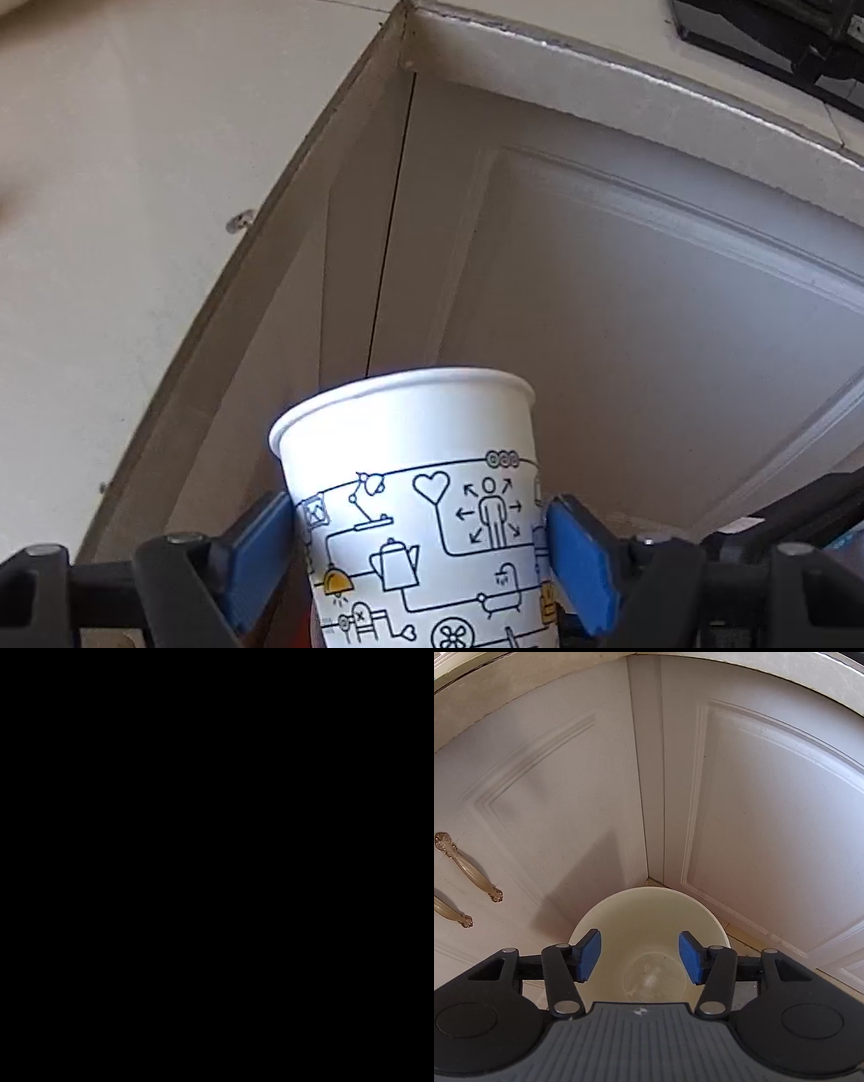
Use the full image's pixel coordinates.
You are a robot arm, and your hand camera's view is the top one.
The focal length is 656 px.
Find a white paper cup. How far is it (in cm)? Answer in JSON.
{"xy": [417, 516], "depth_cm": 12.6}
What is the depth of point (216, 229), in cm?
21.7
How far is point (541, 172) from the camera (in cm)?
48.8
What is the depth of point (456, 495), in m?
0.13
